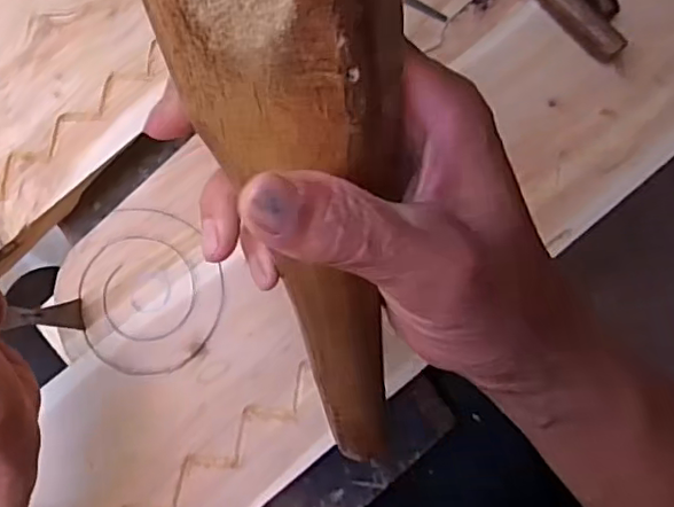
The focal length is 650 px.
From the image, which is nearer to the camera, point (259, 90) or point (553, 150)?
point (259, 90)

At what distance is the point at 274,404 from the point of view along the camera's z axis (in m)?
0.41

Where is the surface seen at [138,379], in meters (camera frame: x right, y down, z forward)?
(-0.125, 0.077, 0.405)

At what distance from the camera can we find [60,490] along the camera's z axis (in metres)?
0.39

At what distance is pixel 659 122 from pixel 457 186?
12.94 inches

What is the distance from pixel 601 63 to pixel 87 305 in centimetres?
37.9

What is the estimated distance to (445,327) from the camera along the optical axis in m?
0.20

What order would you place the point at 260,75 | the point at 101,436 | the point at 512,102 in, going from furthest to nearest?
the point at 512,102
the point at 101,436
the point at 260,75

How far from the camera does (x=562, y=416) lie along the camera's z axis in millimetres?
248

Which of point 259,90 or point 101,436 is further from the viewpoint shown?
point 101,436

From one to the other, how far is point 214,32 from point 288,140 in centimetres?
3.6

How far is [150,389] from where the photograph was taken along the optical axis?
1.333 feet

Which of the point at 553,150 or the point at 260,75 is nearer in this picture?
the point at 260,75

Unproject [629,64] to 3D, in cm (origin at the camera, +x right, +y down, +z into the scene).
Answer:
(19.4, -13.2, 48.1)

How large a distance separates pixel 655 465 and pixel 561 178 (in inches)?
9.29

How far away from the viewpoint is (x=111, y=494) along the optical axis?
0.40m

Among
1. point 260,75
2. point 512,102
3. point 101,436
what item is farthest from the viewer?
point 512,102

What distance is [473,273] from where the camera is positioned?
186mm

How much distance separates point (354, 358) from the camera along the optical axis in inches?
11.28

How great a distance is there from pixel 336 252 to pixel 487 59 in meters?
0.34

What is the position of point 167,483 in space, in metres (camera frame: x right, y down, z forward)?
(-0.103, 0.135, 0.400)

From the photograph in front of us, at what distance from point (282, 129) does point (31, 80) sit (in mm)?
314

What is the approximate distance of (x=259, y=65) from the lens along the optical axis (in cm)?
16.1
